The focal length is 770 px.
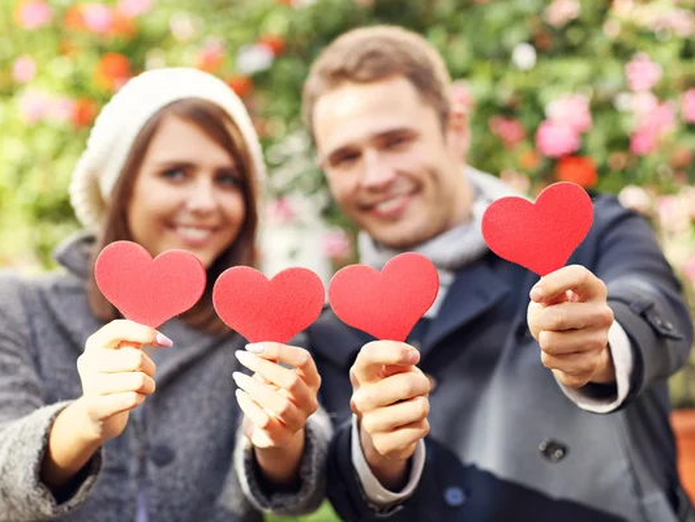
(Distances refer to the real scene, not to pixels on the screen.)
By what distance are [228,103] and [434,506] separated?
0.86 m

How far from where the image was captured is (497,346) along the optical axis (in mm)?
1423

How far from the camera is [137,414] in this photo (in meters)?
1.38

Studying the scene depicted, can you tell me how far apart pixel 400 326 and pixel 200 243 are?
60cm

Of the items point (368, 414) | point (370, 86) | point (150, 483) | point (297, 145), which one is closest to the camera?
point (368, 414)

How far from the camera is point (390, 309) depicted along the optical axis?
39.9 inches

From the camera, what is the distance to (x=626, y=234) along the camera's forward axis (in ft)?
4.81

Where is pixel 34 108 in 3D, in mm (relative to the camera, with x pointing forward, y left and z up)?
(2798, 1147, 557)

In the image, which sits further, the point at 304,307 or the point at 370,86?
the point at 370,86

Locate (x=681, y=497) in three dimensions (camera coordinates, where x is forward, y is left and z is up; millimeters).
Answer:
(1370, -596, -423)

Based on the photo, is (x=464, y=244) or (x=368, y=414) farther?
(x=464, y=244)

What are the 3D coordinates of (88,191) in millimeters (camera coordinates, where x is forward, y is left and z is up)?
(1634, 555, 149)

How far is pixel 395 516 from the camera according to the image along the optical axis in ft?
4.47

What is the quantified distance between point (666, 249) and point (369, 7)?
4.63ft

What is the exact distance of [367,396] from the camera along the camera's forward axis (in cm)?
99

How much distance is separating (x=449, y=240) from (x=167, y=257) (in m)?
0.70

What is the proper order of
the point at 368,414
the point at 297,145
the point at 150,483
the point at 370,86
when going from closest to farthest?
the point at 368,414 < the point at 150,483 < the point at 370,86 < the point at 297,145

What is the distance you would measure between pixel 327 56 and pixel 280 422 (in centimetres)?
98

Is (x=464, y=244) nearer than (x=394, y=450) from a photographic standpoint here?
No

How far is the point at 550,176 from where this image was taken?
257 centimetres

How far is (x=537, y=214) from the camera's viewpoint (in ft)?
3.28

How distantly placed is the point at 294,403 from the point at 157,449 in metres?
0.48

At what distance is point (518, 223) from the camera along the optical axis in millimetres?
1000
